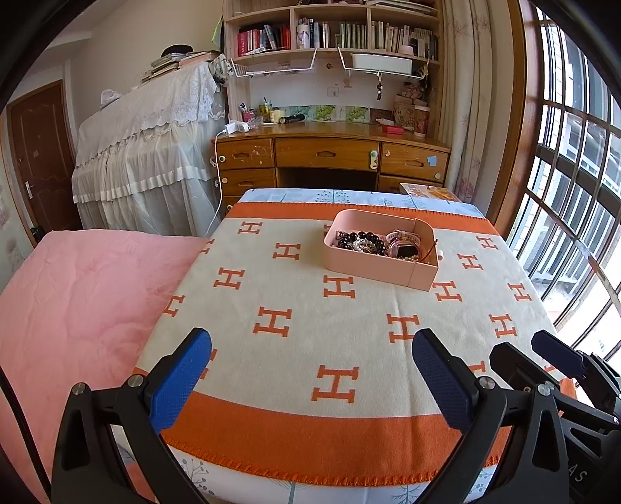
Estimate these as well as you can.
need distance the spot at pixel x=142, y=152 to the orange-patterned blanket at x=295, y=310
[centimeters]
My estimate is 137.6 centimeters.
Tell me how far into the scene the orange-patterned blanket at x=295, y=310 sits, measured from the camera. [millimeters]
The orange-patterned blanket at x=295, y=310 sits about 322 millimeters away.
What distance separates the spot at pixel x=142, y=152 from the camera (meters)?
I'd estimate 1.027 meters.
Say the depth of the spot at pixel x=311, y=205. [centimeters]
Depth: 55.4 centimeters.
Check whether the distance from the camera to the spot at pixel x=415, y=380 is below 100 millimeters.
No
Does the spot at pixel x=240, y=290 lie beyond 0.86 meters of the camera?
No
